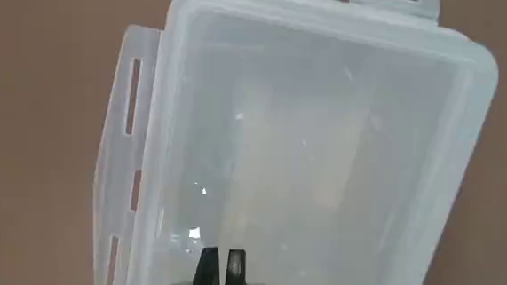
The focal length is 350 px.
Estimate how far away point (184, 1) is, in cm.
16.4
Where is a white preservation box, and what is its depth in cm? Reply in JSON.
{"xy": [302, 137], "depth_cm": 28.6}
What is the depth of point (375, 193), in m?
0.28
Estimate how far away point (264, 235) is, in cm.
30.9
